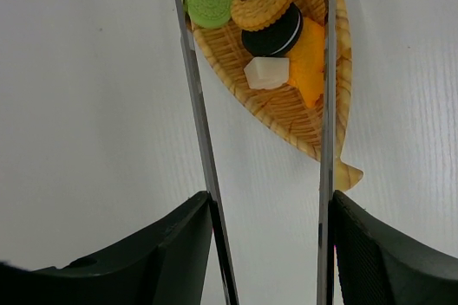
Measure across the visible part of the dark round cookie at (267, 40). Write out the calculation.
Physical span ≈ 4.3 cm
Edge pixels: (248, 51), (302, 22)
Apparent span = √((302 − 248)² + (51 − 22)²) = 61 px
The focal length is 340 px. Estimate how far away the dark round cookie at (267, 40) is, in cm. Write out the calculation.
Distance = focal length × physical span / apparent span = 340 × 4.3 / 61 = 24.0 cm
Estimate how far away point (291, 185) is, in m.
0.291
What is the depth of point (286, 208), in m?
0.296
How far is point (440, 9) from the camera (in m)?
0.251
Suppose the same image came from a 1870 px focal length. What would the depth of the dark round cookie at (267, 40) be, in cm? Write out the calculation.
Distance = focal length × physical span / apparent span = 1870 × 4.3 / 61 = 131.8 cm
